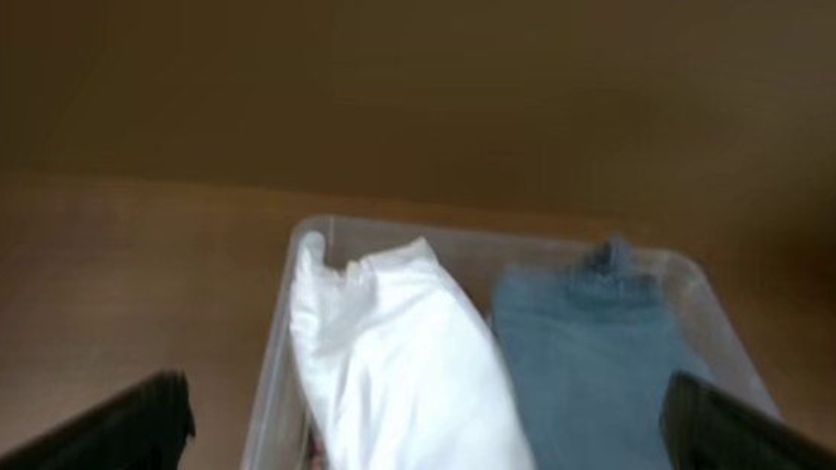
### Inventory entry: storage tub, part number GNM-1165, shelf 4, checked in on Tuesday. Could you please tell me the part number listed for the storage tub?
The part number listed for the storage tub is GNM-1165.

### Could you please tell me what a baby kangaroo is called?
A joey

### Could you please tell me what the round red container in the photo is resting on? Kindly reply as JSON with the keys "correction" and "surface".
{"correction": "The container is not round and red; it is clear and roughly rectangular with rounded corners.", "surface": "a brown surface"}

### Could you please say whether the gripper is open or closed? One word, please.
Open

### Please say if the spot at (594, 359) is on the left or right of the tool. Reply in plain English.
Hmm, right.

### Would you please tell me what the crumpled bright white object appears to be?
It appears to be a piece of white fabric or similar soft, thin material.

